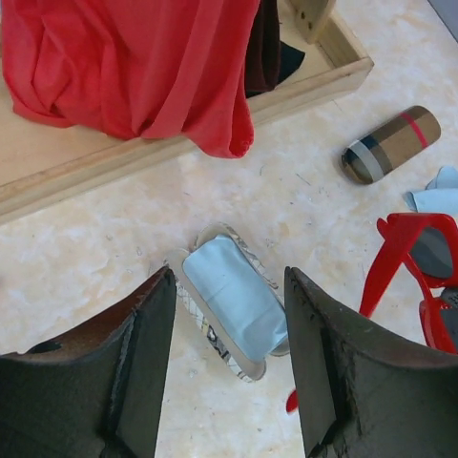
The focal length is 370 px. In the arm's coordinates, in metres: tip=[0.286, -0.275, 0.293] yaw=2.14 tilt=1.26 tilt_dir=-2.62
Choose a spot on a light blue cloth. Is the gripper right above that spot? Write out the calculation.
Light blue cloth: pixel (235, 291)
Spot straight below the gripper: (198, 342)
Offset right in the image ≈ 0.038 m
Offset up in the image ≈ 0.053 m
Image right, in the arm's axes = (cos(yaw), sin(yaw)) = (cos(2.14), sin(2.14)) = (-0.539, 0.842)
Image up, in the arm's axes = (-sin(yaw), cos(yaw)) = (-0.842, -0.539)
Move = offset right * image right + offset up * image up = 0.038 * (-0.539, 0.842) + 0.053 * (-0.842, -0.539) = (-0.065, 0.003) m
New position = tip + move = (0.286, -0.275) + (-0.065, 0.003) = (0.221, -0.272) m
Distance to move = sqrt((-0.065)^2 + 0.003^2) = 0.065 m
Lined up (within 0.02 m)? 0.065 >= 0.02, so no
